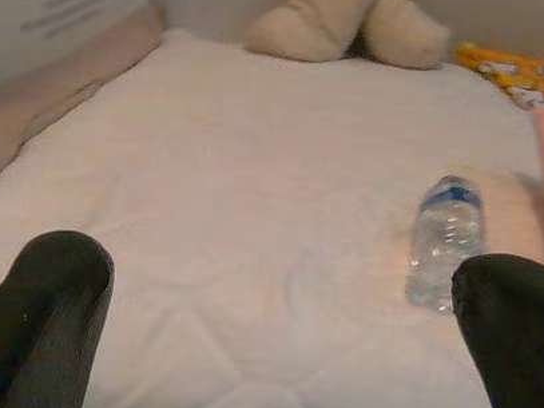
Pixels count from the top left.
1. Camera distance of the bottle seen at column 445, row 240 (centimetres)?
52 cm
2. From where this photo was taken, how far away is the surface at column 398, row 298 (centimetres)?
47 cm
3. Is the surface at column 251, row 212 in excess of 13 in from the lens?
yes
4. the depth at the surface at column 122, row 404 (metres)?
0.37 m
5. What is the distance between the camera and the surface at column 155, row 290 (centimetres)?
44 cm
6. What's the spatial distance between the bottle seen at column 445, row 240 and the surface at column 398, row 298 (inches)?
3 in
